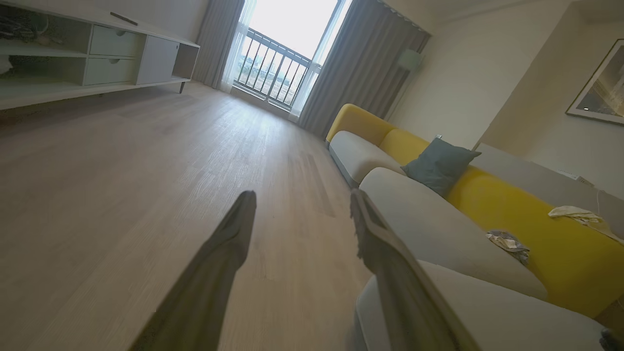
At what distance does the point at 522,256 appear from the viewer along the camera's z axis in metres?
1.085

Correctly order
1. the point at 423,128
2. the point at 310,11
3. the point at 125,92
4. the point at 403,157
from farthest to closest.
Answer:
the point at 310,11
the point at 423,128
the point at 403,157
the point at 125,92

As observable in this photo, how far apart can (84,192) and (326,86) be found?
10.198 feet

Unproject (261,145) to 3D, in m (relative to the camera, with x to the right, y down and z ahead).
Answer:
(-0.416, -0.203, 2.030)

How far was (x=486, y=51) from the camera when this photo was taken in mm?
2333

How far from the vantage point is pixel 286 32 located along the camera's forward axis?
326.2cm

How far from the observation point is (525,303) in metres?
0.677

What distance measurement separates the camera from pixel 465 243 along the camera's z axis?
1.011 m

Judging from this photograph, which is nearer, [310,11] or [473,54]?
[473,54]

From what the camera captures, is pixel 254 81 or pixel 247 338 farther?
pixel 254 81

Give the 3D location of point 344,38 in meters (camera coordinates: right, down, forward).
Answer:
(0.467, -1.787, 3.241)

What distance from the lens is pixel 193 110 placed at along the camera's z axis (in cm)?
201.9

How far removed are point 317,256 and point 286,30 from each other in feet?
10.481

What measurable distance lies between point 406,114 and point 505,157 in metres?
1.625

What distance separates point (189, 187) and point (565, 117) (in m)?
2.618

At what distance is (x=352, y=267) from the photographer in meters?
1.093

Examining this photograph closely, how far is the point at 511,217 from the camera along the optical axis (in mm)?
1327

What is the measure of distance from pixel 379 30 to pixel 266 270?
3.483 meters

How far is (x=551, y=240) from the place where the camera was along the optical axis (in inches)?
44.13

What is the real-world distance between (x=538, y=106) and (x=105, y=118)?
3.117 metres

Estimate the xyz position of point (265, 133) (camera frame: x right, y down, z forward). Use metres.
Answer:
(-0.444, -0.353, 2.404)

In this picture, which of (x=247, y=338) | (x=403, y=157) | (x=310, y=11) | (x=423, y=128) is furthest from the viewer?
(x=310, y=11)

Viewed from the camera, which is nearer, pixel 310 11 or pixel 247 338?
pixel 247 338
